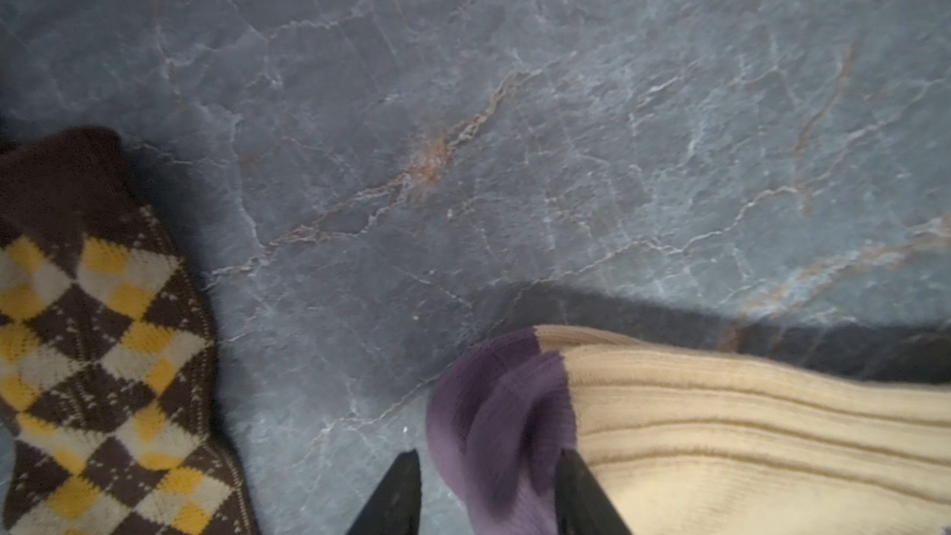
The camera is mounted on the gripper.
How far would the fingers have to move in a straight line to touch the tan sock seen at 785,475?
I estimate 0.100 m.
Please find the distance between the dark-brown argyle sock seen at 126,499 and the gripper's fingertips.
0.133 m away.
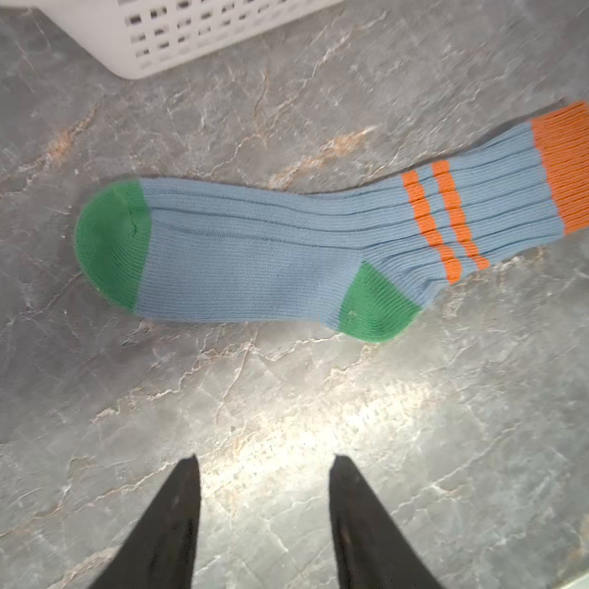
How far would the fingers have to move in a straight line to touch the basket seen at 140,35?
I estimate 0.172 m.
